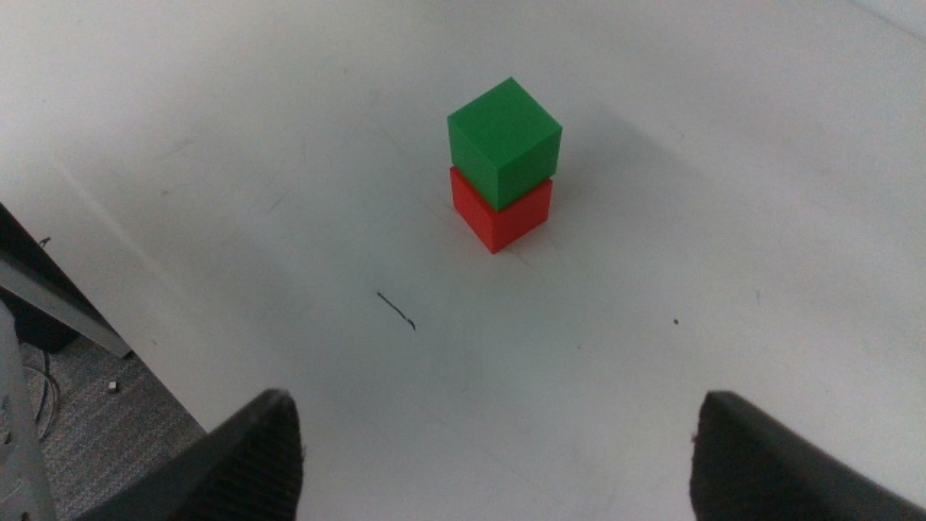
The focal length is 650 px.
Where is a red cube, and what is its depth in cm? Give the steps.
Location: (499, 226)
Endpoints: (457, 207), (545, 219)
Apparent span = √((545 - 457)² + (219 - 207)²) = 89 px
True span ≈ 6.4 cm
Distance = focal length × true span / apparent span = 650 × 6.4 / 89 = 46.7 cm
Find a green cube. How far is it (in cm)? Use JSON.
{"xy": [507, 135], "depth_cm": 38.3}
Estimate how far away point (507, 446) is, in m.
0.40
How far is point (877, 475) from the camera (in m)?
0.39
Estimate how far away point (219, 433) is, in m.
0.10
